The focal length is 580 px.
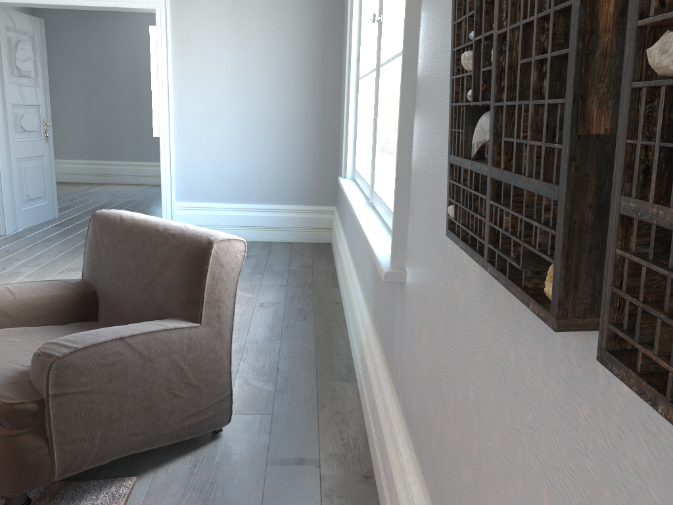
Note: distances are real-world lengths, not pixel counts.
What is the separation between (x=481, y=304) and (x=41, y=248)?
16.2 ft

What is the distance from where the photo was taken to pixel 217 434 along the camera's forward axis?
226 centimetres

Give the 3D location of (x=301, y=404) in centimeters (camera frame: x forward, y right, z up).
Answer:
(252, -15, -67)

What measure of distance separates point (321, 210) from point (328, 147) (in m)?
0.60

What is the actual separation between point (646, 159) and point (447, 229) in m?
0.60

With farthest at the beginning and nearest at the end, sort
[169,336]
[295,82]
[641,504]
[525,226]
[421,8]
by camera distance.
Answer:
[295,82] > [169,336] > [421,8] > [525,226] > [641,504]

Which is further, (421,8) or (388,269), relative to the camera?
(388,269)

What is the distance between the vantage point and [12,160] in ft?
18.2

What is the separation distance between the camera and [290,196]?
5.59 metres

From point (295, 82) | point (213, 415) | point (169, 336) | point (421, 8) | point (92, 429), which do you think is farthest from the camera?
point (295, 82)

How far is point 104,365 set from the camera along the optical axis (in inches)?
68.9

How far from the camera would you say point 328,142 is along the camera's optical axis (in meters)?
5.49

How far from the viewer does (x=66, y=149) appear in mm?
9281

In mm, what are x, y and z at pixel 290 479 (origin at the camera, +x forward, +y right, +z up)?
(2005, -159, -792)

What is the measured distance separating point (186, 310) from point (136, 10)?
13.8ft

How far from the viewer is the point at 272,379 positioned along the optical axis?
108 inches

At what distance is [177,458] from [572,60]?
1.99m

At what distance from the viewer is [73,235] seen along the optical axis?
5580mm

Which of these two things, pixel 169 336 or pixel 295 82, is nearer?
pixel 169 336

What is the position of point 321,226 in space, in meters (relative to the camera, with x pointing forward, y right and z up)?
(5.62, -0.15, 0.21)

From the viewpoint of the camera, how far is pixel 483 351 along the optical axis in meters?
0.99

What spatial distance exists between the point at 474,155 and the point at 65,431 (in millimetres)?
1439

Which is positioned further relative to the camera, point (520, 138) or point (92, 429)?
point (92, 429)
